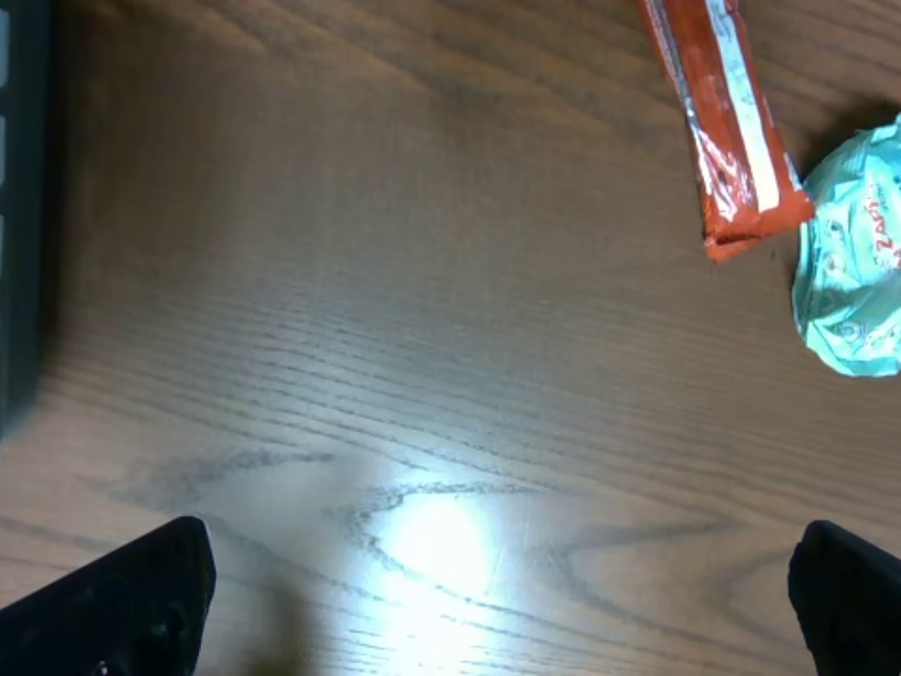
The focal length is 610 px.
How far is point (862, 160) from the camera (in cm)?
26.6
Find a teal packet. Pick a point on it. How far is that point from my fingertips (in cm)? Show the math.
Where the fingertips would meet: pixel (491, 555), depth: about 9.5 cm
Teal packet: pixel (871, 181), depth: about 26.6 cm
Ahead = object depth - fingertip depth = 26.6 - 9.5 = 17.1 cm
Right of the fingertips: about 16.6 cm
Down from the fingertips: about -10.3 cm
Total distance = sqrt(ahead^2 + right^2 + down^2) = sqrt(17.1^2 + 16.6^2 + (-10.3)^2) = 26.0 cm
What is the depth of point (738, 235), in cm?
29.0
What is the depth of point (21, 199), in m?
0.248
